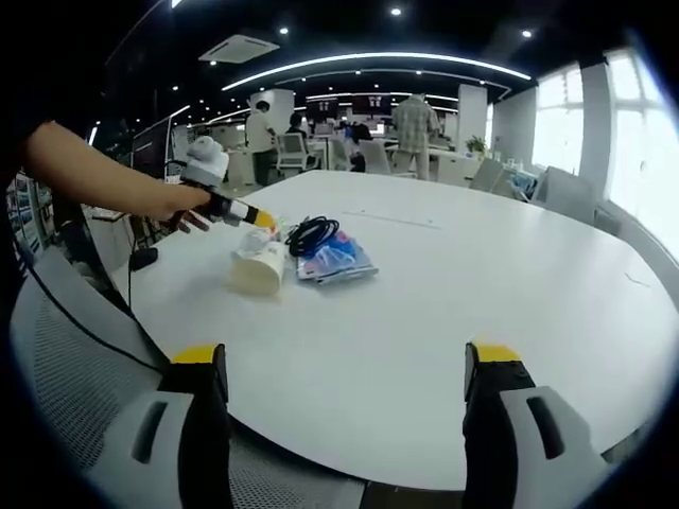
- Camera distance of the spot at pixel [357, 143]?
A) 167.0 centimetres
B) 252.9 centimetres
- B) 252.9 centimetres
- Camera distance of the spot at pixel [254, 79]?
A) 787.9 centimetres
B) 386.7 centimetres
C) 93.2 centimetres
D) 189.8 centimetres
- B) 386.7 centimetres
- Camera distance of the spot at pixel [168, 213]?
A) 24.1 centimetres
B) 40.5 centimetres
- A) 24.1 centimetres
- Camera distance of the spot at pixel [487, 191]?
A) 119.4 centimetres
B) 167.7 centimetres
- A) 119.4 centimetres
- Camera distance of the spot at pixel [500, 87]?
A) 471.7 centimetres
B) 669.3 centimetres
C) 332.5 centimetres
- C) 332.5 centimetres
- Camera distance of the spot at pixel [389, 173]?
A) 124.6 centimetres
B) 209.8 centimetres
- B) 209.8 centimetres
